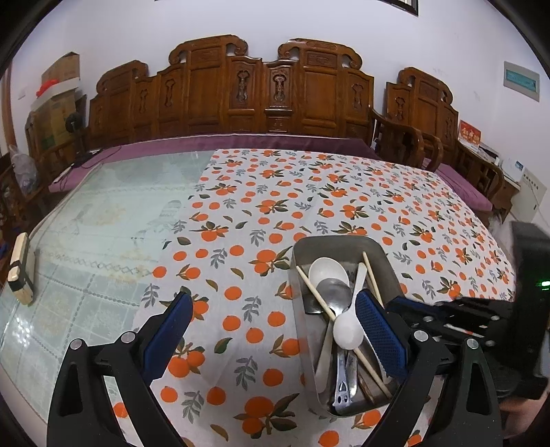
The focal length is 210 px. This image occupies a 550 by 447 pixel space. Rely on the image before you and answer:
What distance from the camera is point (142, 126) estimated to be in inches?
43.34

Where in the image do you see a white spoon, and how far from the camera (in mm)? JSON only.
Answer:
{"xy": [348, 332], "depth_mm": 174}

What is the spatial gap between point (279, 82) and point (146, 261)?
47.88 inches

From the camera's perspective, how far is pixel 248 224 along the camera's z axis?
362mm

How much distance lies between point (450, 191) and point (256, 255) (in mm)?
724

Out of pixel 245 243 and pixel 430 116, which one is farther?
pixel 430 116

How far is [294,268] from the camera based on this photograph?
23.9cm

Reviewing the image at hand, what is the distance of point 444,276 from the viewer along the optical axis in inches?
11.14

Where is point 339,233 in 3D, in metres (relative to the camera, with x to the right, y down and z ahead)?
(0.112, 0.000, 0.354)

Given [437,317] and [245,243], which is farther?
[245,243]

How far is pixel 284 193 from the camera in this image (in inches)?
17.32

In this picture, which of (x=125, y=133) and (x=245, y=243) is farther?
(x=125, y=133)

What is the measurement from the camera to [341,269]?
0.254 metres

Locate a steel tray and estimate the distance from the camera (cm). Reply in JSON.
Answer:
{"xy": [378, 248], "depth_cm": 25.8}

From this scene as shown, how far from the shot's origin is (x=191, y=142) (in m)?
1.020

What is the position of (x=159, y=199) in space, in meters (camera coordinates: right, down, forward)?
(-0.257, -0.077, 0.419)

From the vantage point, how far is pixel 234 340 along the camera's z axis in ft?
0.699

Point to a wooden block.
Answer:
(21, 268)

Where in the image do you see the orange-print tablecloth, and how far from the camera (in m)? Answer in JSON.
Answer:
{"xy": [309, 193], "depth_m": 0.446}

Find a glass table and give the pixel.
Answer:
(103, 213)

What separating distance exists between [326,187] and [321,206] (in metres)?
0.084

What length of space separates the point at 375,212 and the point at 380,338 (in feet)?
1.236
